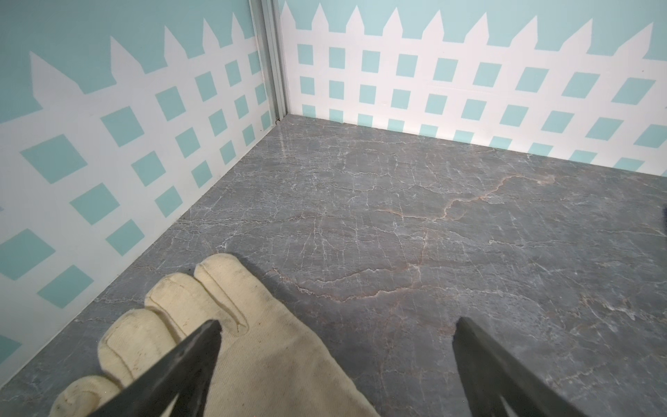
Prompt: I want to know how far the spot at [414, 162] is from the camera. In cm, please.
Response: 39.2 cm

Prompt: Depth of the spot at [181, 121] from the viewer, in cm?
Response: 34.9 cm

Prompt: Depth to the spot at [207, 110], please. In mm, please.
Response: 384 mm

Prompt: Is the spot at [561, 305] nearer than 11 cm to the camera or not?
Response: No

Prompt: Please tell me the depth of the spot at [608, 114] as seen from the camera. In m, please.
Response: 0.385 m

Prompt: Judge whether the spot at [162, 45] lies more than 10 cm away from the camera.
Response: Yes

